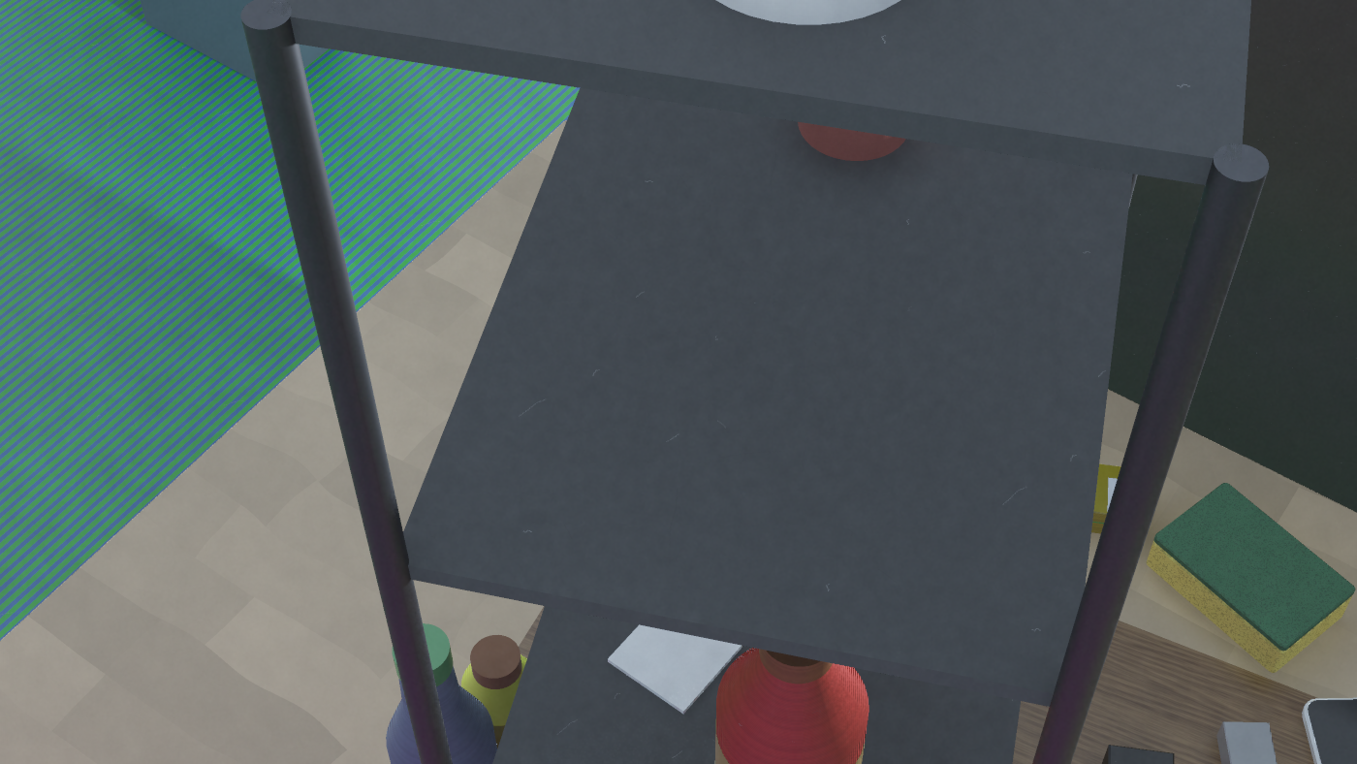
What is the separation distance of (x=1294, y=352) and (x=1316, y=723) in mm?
348

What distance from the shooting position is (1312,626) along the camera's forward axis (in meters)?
1.199

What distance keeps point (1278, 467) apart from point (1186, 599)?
31.8 cm

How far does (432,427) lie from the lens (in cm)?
134.8

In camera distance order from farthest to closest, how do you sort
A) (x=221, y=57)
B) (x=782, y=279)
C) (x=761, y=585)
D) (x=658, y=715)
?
1. (x=221, y=57)
2. (x=658, y=715)
3. (x=782, y=279)
4. (x=761, y=585)

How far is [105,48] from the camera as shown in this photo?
2.616m

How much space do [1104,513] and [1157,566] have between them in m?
0.050

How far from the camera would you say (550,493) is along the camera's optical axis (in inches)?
26.90

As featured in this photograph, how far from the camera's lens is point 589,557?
665mm

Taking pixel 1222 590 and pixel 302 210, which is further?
pixel 1222 590

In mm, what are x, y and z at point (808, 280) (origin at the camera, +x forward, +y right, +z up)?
(749, 53, 41)

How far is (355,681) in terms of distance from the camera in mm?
1215

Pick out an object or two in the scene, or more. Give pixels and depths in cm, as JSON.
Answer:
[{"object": "sponge", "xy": [1249, 576], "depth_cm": 122.1}]

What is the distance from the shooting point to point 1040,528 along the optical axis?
0.672m

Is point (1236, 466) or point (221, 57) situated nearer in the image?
point (1236, 466)

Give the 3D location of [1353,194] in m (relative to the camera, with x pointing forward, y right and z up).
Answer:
(1.293, 0.470, 0.131)

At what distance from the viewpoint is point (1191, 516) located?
125.2 cm

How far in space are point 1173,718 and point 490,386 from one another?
2.145ft
